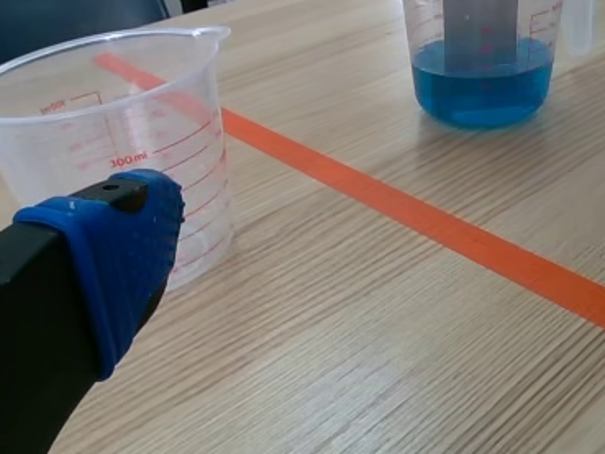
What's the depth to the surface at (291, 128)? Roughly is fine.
I'd estimate 0.39 meters.
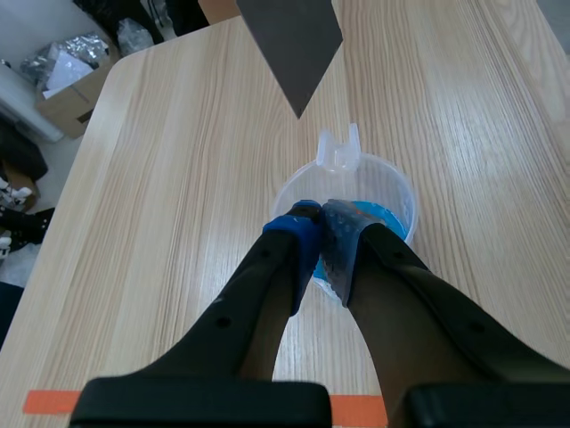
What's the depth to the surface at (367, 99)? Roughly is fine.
I'd estimate 0.38 meters.
